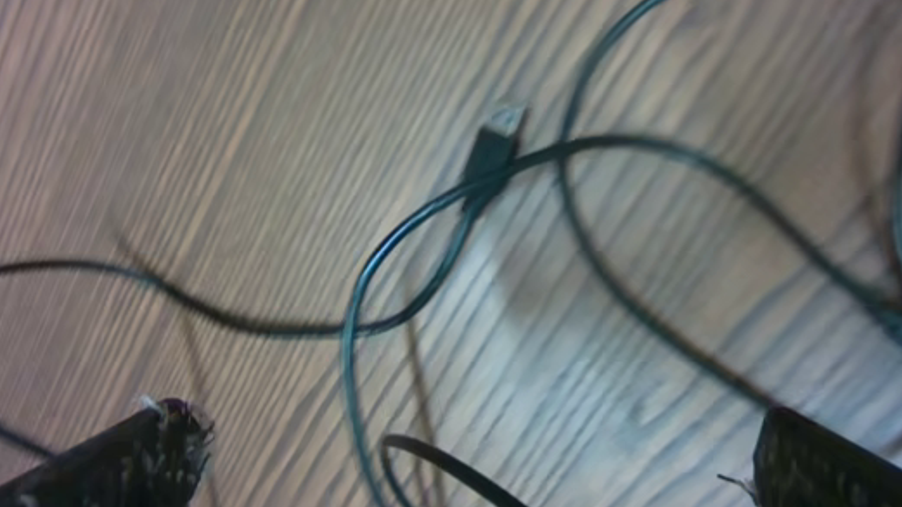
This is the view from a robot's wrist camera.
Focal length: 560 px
Moving straight along its axis, the tool tip reaches the level of the small plug at pixel <494, 151> after 141 millimeters.
The lateral and vertical move bringing the gripper in line with the small plug at pixel <494, 151> is 2 millimeters to the right and 7 millimeters up.
